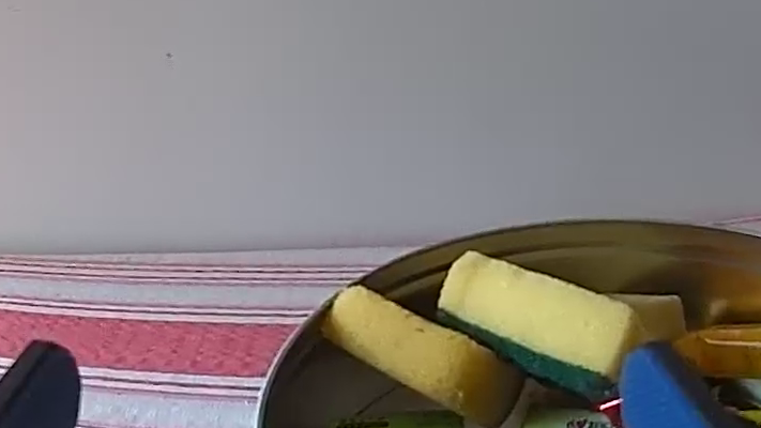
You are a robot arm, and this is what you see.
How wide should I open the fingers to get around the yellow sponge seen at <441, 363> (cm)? 2.0 centimetres
